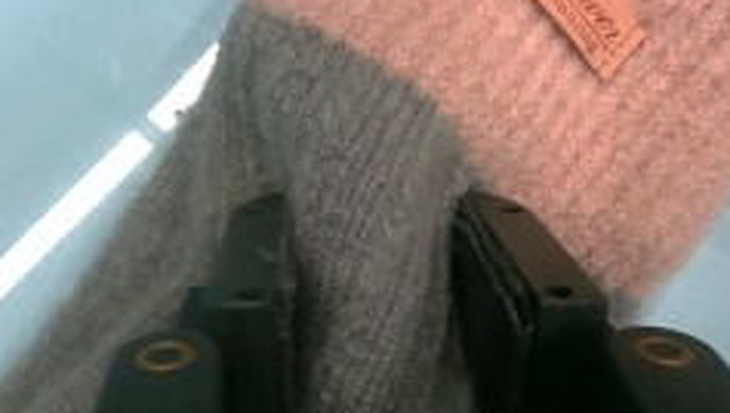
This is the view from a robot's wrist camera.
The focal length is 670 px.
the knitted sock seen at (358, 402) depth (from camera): 3.4 inches
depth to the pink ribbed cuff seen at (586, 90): 4.1 inches
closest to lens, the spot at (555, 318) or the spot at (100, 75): the spot at (555, 318)
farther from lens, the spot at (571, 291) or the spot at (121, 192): the spot at (121, 192)
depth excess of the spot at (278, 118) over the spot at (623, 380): 1.4 inches
